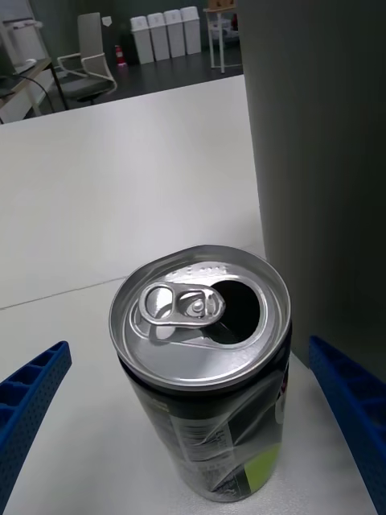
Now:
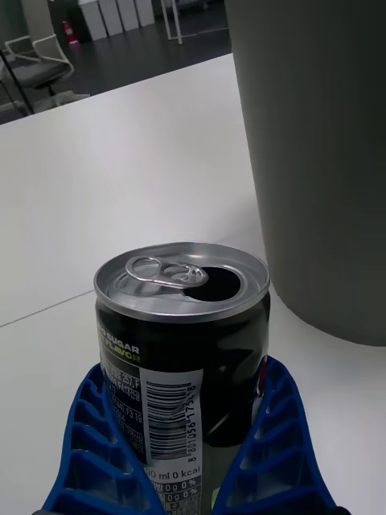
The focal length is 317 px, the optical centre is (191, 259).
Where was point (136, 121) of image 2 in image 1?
[157, 124]
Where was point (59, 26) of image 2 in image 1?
[110, 48]
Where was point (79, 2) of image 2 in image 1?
[132, 29]
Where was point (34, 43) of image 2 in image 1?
[83, 59]
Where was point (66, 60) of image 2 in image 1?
[111, 78]
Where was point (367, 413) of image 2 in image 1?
out of view
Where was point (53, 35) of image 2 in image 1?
[102, 54]
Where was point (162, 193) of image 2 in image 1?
[168, 196]
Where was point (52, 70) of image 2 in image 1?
[97, 85]
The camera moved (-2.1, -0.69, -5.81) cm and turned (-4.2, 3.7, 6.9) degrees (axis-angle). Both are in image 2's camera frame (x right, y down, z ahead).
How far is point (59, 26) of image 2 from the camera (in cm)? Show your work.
Same point in image 1: (110, 48)
Lens distortion: small
With the camera's turn undone = (110, 48) rotated by (4.2, -3.7, -6.9) degrees = (54, 21)
Shift in x = 54 − 59 = -5 px, too small to triangulate
Estimated depth ≈ 418.0 cm
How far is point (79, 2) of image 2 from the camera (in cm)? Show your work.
Same point in image 1: (132, 29)
Lens distortion: small
With the camera's turn undone = (132, 29) rotated by (4.2, -3.7, -6.9) degrees = (75, -2)
Shift in x = 75 − 79 = -4 px, too small to triangulate
Estimated depth ≈ 409.1 cm
